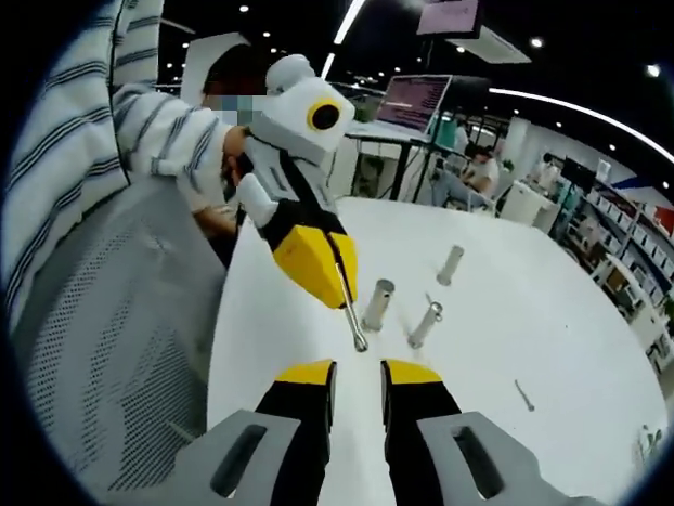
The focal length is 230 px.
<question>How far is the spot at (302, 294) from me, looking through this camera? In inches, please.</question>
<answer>Approximately 11.1 inches.</answer>
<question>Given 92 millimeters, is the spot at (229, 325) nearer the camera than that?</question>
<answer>no</answer>
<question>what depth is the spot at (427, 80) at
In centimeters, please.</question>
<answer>It's roughly 55.3 centimeters from the lens.</answer>
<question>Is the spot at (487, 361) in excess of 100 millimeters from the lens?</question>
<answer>yes</answer>
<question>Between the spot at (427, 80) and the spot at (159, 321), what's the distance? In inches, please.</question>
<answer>Around 34.4 inches.</answer>
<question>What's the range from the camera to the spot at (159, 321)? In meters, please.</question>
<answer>It's 0.171 meters away.</answer>
